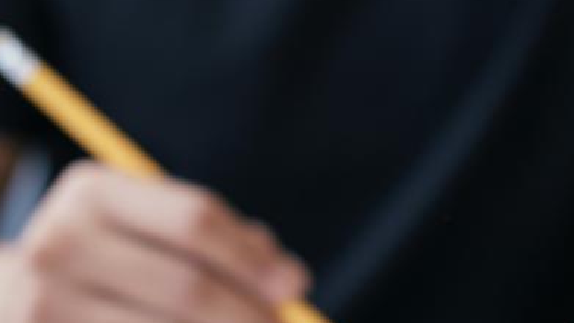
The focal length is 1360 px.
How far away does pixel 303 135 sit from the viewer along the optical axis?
950 millimetres

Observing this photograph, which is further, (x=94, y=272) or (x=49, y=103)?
(x=49, y=103)

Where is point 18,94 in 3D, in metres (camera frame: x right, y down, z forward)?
(-0.19, -0.05, 0.95)

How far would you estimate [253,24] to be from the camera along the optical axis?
95cm

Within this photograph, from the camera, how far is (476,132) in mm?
946

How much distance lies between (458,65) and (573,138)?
0.10m

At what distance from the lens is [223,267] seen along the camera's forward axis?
66 centimetres

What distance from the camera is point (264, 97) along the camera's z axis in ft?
3.11

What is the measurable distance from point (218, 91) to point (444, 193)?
173 millimetres

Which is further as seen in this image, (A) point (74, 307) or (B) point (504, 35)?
(B) point (504, 35)

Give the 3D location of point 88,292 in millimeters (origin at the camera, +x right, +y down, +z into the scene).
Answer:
(-96, 63, 658)

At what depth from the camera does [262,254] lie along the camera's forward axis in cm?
67

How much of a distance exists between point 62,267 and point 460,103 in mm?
390

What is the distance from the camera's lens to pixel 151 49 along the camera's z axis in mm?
963

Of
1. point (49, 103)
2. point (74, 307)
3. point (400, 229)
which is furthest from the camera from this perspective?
point (400, 229)

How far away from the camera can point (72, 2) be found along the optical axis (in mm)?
976

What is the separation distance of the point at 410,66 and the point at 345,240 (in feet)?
0.43

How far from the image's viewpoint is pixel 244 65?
948 mm

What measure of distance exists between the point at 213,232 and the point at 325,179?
0.31m

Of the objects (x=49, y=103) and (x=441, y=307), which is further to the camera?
(x=441, y=307)

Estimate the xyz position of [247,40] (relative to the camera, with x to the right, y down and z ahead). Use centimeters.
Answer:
(-3, -8, 95)

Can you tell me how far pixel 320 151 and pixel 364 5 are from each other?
0.36ft

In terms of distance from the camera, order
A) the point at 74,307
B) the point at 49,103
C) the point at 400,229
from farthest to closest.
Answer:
the point at 400,229 > the point at 49,103 > the point at 74,307
